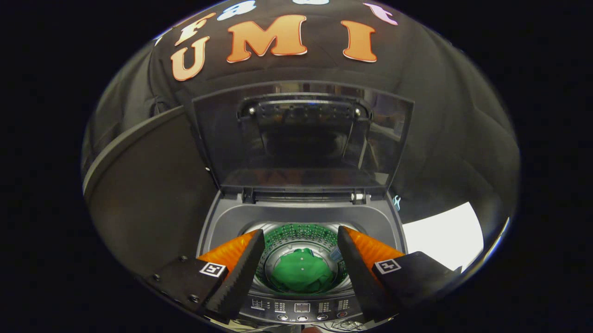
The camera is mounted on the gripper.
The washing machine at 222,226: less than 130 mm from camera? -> No.
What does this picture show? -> A fisheye view from a gripper shows an open top-loading washing machine with green fabric inside, in front of a dark glossy surface with letters on it.
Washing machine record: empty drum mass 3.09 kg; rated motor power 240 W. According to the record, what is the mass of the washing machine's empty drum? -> The empty drum has a mass of 3.09 kg.
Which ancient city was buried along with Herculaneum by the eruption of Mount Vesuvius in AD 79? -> Pompeii
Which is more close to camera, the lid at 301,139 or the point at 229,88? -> The lid at 301,139.
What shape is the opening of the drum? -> The opening of the drum is round.
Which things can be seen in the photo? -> In view are a washing machine with its lid open, green fabric, two gripper fingers with orange parts and black-and-white markers, colourful letters, and a white sheet.
